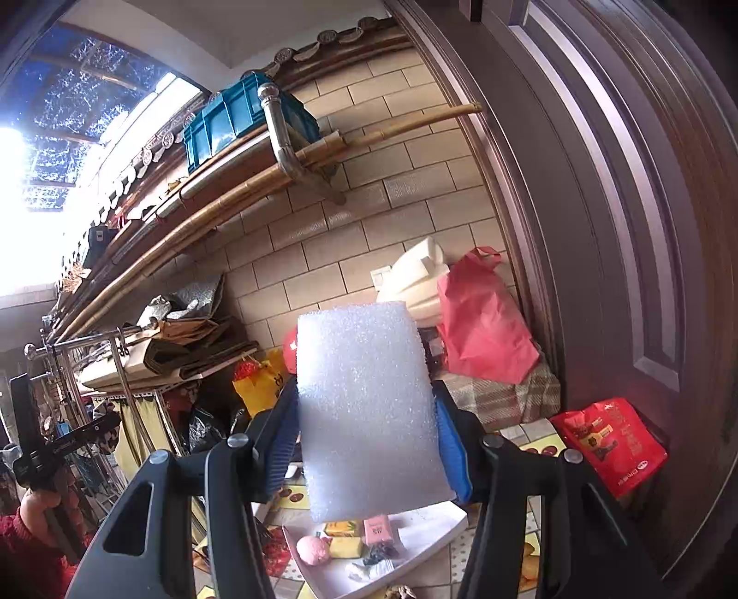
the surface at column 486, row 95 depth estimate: 23.0 inches.
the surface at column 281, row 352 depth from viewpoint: 47.3 inches.
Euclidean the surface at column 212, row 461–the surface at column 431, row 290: 31.0 inches.
